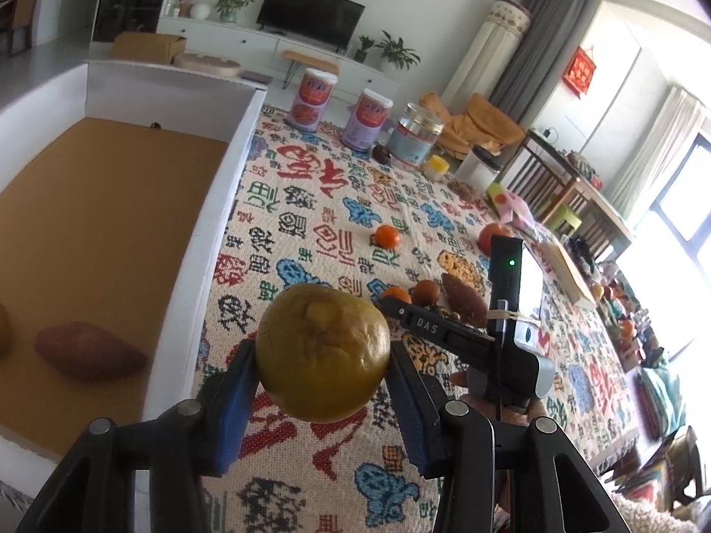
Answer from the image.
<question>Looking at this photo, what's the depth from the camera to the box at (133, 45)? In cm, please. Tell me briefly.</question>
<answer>183.1 centimeters from the camera.</answer>
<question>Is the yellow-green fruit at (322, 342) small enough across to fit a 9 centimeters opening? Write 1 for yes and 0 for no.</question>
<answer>1</answer>
